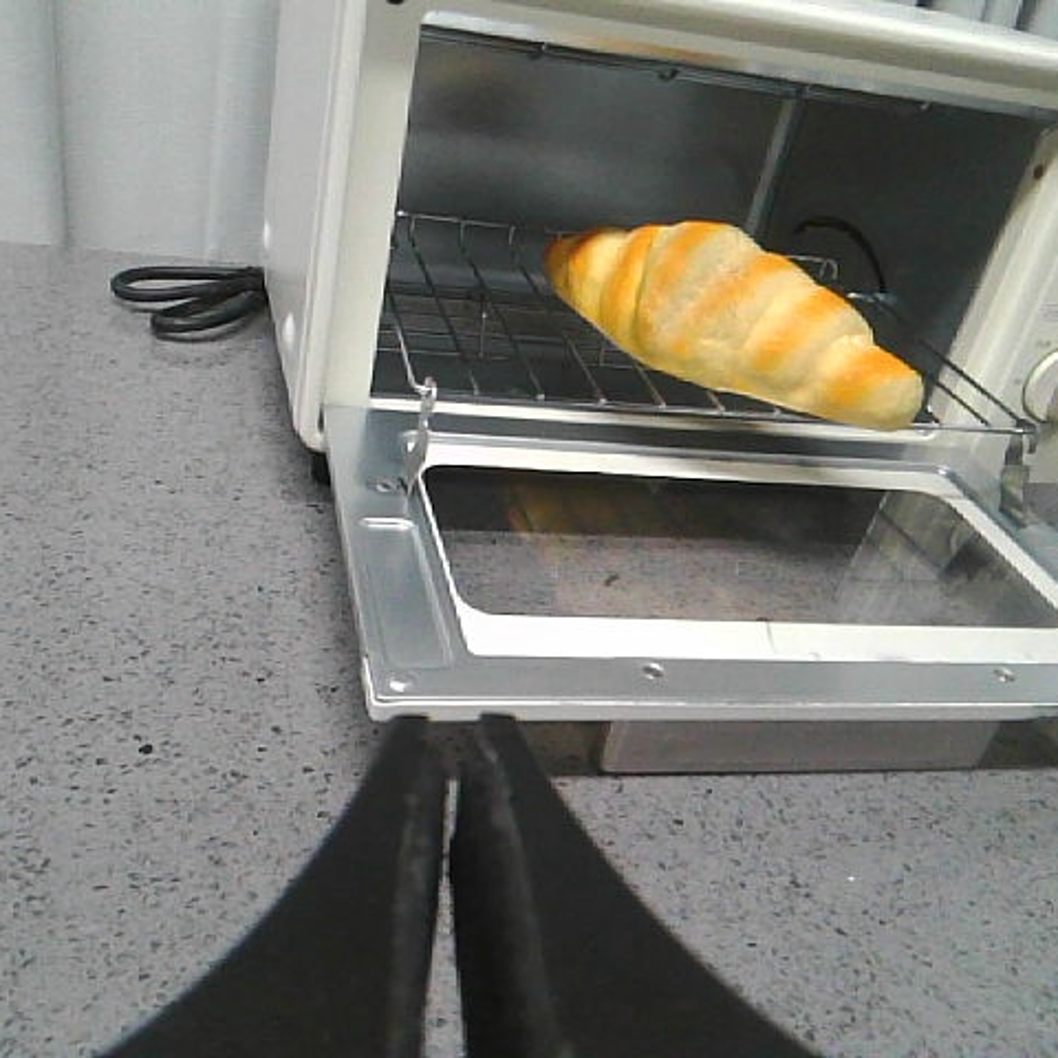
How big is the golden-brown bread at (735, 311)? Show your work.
True size ≈ 15.3 cm
Endpoints: (549, 245), (920, 378)
Size in pixels = √((920 - 549)² + (378 - 245)²) = 394 px
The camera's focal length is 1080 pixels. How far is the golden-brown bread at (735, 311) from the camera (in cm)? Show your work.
Distance = focal length × true size / size in pixels = 1080 × 15.3 / 394 = 41.9 cm
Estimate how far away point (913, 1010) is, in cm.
26.9
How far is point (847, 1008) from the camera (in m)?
0.266
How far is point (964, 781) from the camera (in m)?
0.348
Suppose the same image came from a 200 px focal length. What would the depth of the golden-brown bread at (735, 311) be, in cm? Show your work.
Distance = focal length × true size / size in pixels = 200 × 15.3 / 394 = 7.8 cm
